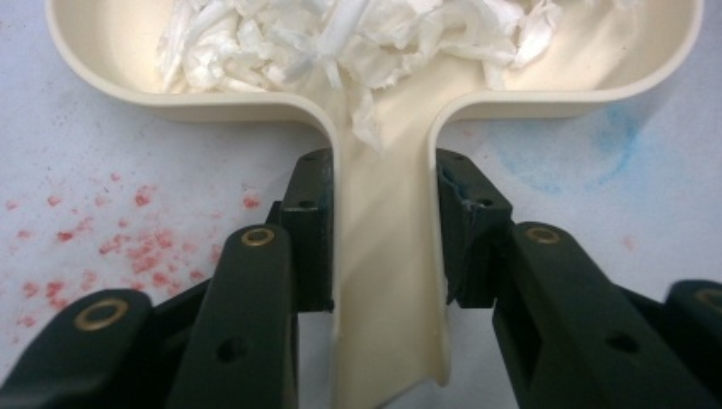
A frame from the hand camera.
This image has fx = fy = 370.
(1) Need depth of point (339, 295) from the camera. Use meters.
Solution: 0.095 m.
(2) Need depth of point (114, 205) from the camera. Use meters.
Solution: 0.109 m.
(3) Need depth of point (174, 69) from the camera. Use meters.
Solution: 0.101 m.
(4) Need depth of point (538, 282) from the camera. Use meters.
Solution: 0.060 m.
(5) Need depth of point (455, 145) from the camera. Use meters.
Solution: 0.104 m.
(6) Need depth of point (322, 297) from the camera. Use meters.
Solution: 0.078 m.
